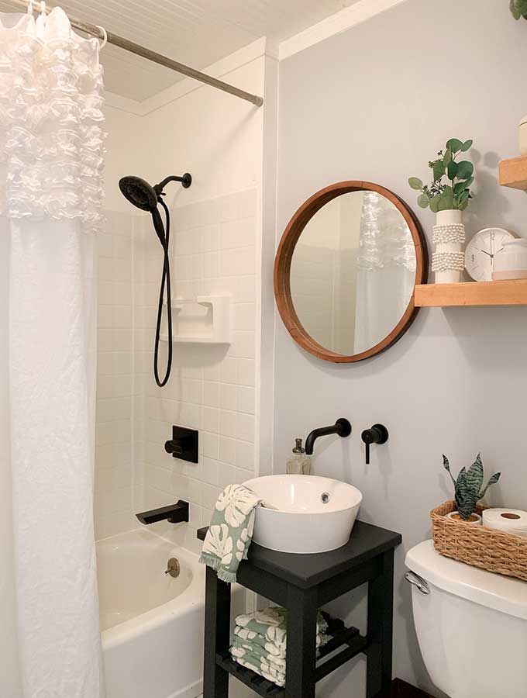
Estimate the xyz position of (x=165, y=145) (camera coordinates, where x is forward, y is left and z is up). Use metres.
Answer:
(2.51, 0.43, 0.89)

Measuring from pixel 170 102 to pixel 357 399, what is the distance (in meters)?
1.55

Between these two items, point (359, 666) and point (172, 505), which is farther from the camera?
point (172, 505)

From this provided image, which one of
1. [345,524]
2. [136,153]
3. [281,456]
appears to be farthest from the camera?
[136,153]

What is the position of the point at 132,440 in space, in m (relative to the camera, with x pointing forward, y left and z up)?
(2.69, 0.61, -0.43)

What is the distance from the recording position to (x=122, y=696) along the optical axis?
1.75m

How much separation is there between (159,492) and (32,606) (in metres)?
1.16

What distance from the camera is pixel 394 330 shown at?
1721mm

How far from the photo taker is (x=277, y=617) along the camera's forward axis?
1.77 m

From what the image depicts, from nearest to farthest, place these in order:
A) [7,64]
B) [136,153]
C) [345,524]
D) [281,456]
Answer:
[7,64]
[345,524]
[281,456]
[136,153]

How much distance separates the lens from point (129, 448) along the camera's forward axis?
2.68 meters

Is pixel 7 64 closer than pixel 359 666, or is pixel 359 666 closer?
pixel 7 64

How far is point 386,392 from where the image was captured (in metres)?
1.78

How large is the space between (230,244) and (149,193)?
358 mm

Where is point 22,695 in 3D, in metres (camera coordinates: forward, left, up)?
(1.46, 0.62, -0.88)

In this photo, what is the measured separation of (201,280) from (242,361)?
0.41 m

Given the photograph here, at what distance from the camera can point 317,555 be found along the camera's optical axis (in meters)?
1.58

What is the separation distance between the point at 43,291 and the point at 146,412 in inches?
51.7

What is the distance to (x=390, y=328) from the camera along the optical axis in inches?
69.1

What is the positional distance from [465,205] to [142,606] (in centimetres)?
200

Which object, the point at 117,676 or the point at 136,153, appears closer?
the point at 117,676

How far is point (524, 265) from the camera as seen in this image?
133 centimetres

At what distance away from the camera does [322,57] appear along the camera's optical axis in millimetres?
1951
